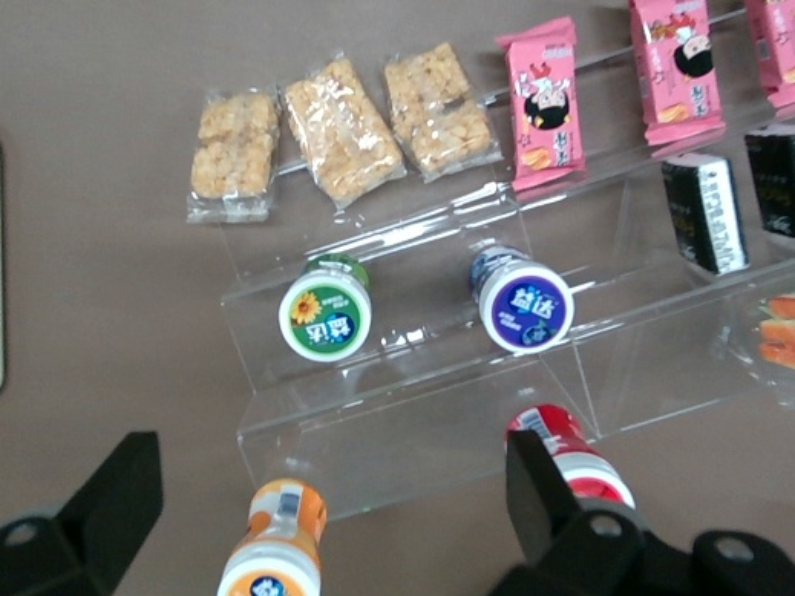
(1) whats the distance to the packet near (538, 52) from the gripper fingers
Solution: 35.9 centimetres
